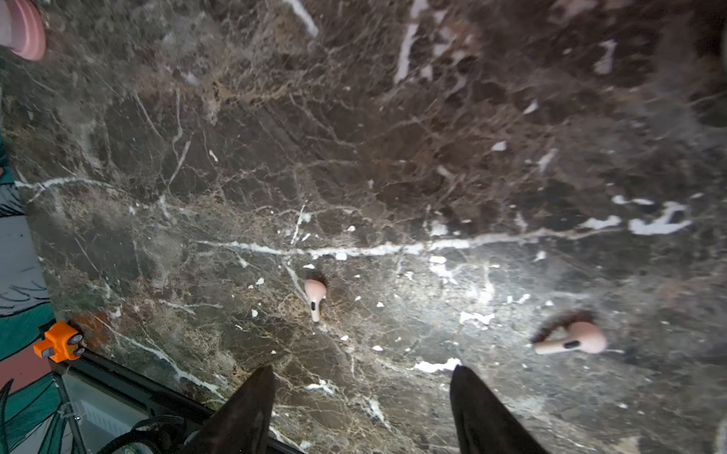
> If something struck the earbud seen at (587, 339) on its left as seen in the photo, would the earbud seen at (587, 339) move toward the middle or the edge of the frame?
the edge
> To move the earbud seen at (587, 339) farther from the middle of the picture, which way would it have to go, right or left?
right
